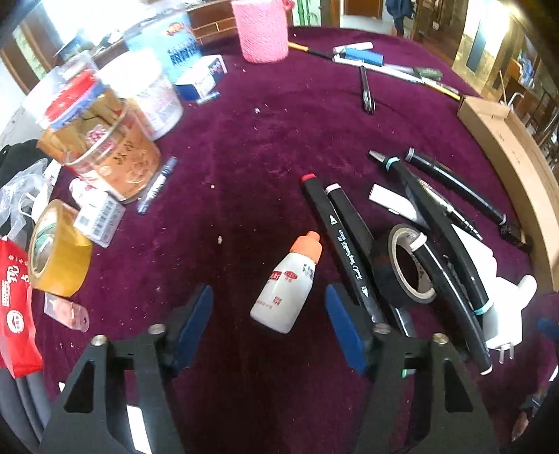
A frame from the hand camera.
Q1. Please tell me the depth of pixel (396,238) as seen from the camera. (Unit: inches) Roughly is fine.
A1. 5 inches

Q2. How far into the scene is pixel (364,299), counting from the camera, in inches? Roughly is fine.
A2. 5 inches

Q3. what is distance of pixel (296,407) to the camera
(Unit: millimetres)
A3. 113 millimetres

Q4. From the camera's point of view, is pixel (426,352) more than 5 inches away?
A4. no

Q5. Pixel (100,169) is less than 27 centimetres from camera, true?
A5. yes

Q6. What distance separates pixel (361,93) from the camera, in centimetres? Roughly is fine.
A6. 22 centimetres

